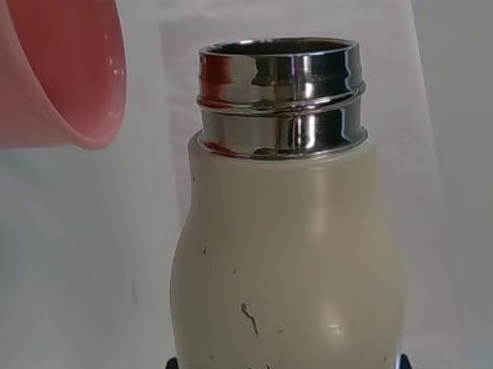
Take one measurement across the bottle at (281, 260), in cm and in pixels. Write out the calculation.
Actual size ≈ 6.2 cm
Edge pixels: (173, 266), (396, 255)
Apparent size = √((396 − 173)² + (266 − 255)²) = 223 px
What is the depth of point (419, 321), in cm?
56.5
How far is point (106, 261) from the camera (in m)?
0.328
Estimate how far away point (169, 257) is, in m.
0.487
